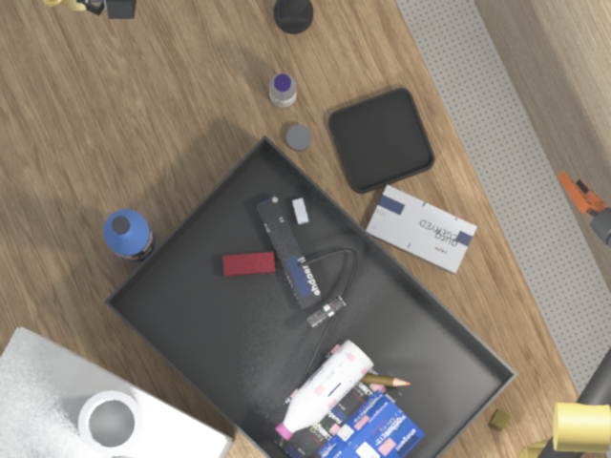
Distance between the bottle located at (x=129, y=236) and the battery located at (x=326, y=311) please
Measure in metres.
0.38

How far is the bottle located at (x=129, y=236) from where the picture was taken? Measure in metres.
3.90

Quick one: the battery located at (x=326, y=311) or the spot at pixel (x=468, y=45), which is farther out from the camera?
spot at pixel (x=468, y=45)

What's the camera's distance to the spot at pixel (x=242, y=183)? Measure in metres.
4.15

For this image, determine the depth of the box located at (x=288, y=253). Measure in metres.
4.10

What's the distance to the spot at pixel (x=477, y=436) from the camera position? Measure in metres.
4.11

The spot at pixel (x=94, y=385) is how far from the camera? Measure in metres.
3.69

